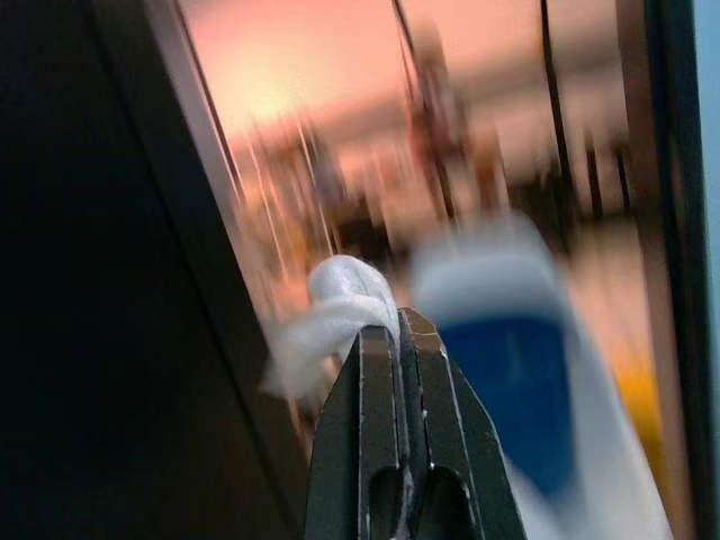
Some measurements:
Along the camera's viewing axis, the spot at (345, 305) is 11 cm out.
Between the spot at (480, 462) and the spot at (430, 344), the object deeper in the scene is the spot at (430, 344).
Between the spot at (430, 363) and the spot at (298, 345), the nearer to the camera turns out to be the spot at (430, 363).
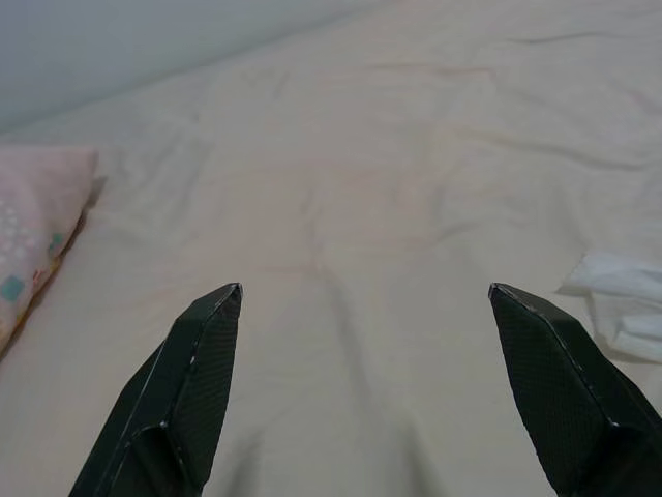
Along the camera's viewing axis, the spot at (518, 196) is 32 cm out.
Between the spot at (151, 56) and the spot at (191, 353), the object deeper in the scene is the spot at (151, 56).
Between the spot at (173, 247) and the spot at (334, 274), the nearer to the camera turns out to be the spot at (334, 274).
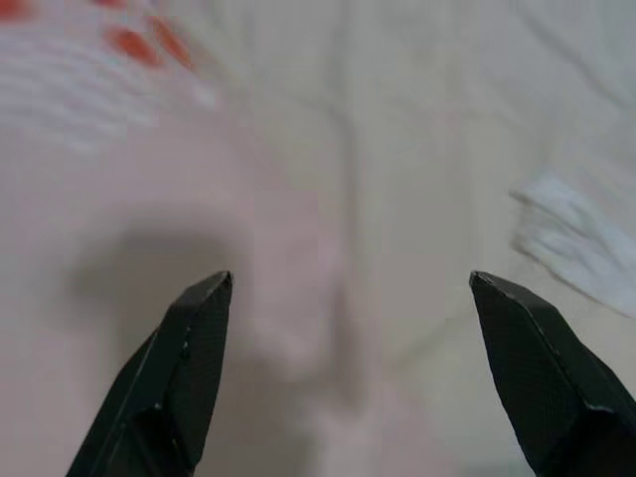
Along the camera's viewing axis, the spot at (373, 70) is 35 cm out.
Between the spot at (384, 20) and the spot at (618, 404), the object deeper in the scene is the spot at (384, 20).
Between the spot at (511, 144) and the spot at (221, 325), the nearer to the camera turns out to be the spot at (221, 325).
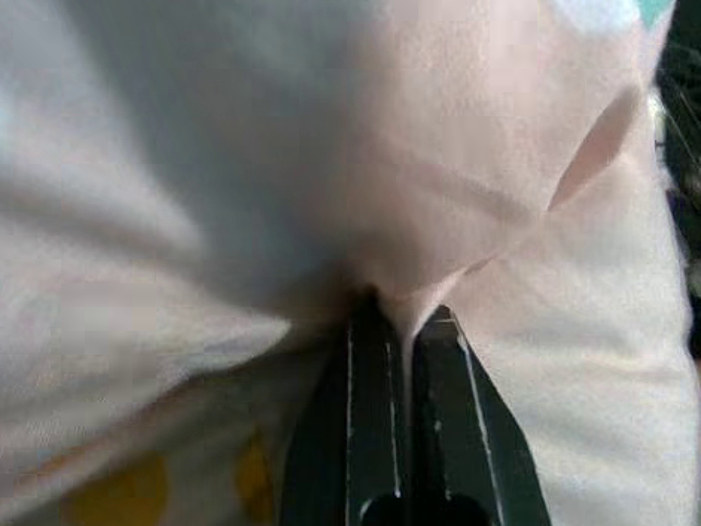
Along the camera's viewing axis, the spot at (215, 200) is 7 cm out.
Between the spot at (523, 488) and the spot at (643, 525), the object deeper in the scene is the spot at (643, 525).
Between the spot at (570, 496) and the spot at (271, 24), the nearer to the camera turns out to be the spot at (271, 24).
